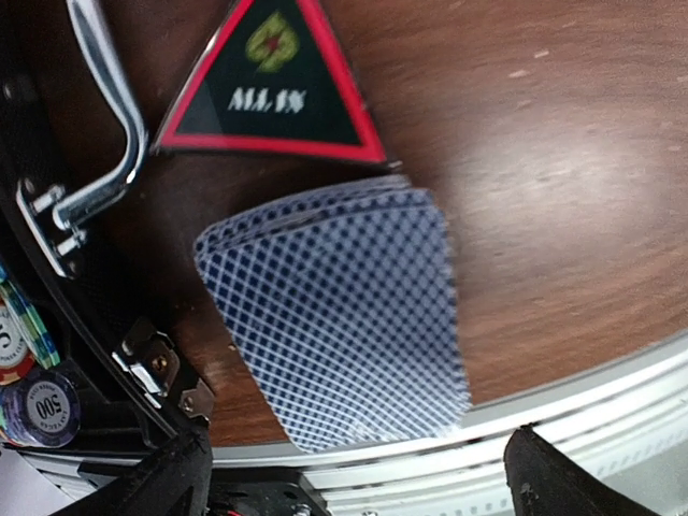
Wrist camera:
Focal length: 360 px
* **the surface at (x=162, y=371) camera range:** 0.11 m
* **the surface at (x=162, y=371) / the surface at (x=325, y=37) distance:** 0.11 m
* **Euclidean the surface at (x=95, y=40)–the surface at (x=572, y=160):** 0.15 m
